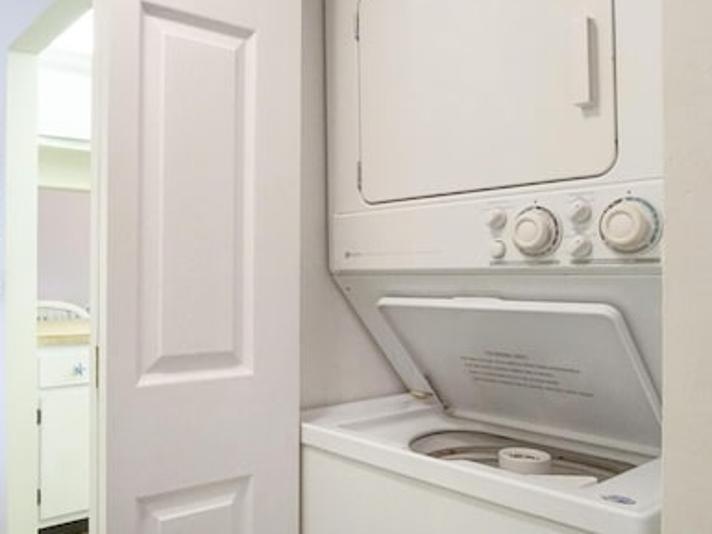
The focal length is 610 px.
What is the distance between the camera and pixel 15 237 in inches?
92.7

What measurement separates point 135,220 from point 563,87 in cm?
74

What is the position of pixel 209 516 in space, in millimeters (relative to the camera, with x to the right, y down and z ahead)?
(-285, 483, 1151)

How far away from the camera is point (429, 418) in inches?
56.5

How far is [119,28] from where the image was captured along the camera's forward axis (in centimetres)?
102

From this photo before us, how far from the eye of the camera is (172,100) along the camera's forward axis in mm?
1094

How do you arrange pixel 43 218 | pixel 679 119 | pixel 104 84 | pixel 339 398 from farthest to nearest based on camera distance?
pixel 43 218, pixel 339 398, pixel 104 84, pixel 679 119

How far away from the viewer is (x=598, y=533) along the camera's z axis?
832mm

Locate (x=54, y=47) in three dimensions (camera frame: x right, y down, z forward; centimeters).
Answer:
(-146, -106, 278)

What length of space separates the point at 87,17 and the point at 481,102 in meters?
2.05

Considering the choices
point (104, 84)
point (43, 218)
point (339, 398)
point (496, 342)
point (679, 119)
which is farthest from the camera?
point (43, 218)

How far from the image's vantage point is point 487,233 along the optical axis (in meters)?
1.11

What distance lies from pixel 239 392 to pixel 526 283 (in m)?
0.58

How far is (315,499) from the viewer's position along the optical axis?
4.18 ft

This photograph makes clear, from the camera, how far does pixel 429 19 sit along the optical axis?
3.94 ft

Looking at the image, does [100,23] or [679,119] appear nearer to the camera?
[679,119]

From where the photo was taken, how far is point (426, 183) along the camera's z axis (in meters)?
1.21

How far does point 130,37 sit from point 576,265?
2.76 feet

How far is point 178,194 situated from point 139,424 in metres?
0.42

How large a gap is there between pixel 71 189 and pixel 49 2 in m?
1.81

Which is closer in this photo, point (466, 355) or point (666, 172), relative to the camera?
point (666, 172)

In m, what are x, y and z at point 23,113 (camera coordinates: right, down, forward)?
(-1.38, -0.64, 2.37)

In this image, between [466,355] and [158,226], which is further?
[466,355]
